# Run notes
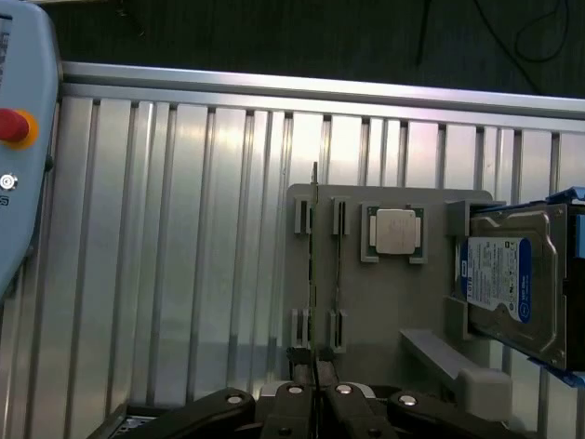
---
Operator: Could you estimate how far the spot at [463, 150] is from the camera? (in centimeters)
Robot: around 37.8 cm
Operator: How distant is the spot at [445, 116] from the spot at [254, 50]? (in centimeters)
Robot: around 101.0 cm
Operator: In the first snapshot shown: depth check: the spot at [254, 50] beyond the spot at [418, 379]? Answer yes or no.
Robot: yes
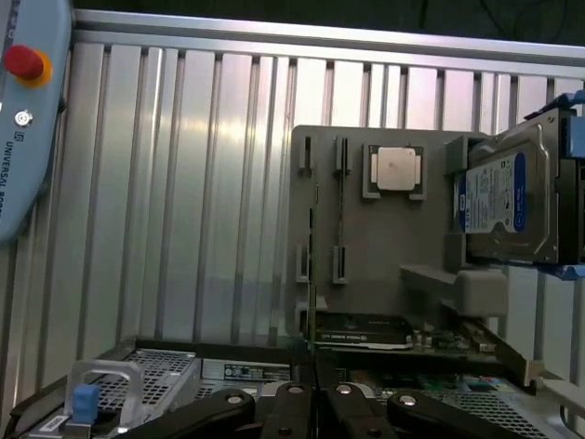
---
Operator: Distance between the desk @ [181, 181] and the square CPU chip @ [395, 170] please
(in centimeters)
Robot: around 22.0 cm
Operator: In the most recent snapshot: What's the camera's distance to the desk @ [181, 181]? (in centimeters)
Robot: around 38.4 cm
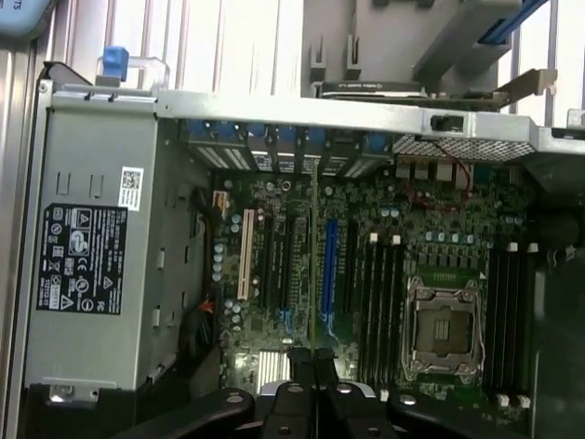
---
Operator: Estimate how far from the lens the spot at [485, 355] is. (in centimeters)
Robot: around 35.6 cm
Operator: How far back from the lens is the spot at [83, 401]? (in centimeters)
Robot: around 21.3 cm
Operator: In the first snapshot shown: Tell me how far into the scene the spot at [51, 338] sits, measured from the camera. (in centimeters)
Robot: around 36.3 cm
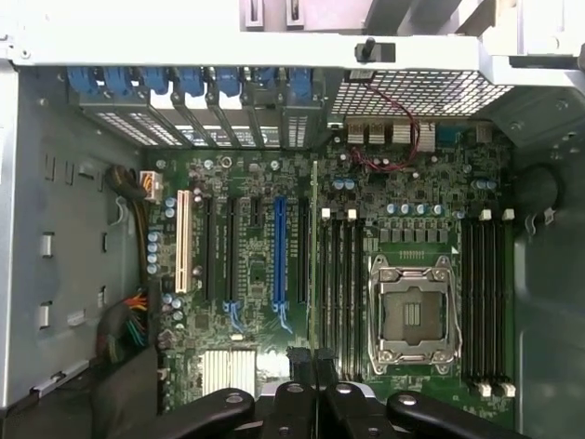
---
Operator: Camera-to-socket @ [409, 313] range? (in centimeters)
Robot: around 31.6 cm
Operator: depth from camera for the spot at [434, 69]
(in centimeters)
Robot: around 17.6 cm
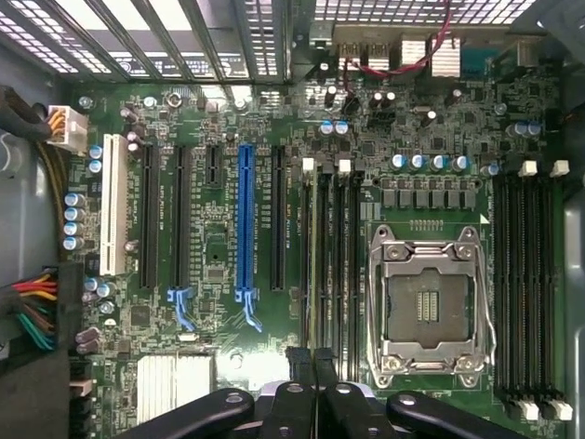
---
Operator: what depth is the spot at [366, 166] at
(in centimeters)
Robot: around 23.7 cm
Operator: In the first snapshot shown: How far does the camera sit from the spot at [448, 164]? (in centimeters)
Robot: around 37.6 cm
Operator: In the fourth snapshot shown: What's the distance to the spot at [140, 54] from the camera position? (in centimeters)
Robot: around 17.2 cm
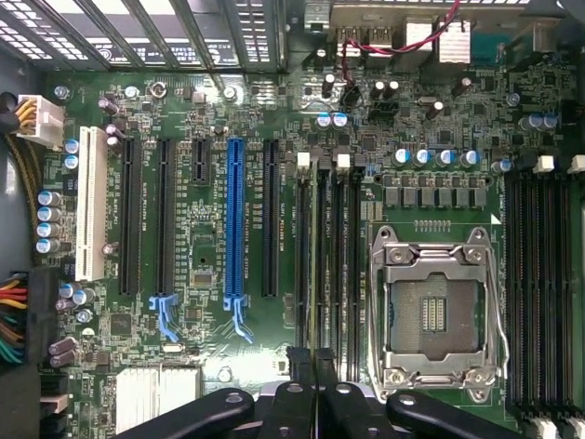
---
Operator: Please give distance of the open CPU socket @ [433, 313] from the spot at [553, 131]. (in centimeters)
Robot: around 13.3 cm
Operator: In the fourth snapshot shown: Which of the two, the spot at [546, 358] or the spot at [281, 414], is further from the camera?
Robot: the spot at [546, 358]
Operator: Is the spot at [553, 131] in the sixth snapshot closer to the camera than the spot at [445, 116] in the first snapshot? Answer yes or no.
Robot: yes
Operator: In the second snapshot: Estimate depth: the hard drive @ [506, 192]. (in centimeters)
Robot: around 28.2 cm
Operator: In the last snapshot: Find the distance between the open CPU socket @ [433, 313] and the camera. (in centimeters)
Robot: around 21.2 cm
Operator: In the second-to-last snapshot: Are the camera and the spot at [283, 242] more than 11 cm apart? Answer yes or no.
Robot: yes
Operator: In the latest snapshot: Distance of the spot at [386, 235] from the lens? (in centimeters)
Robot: around 21.6 cm
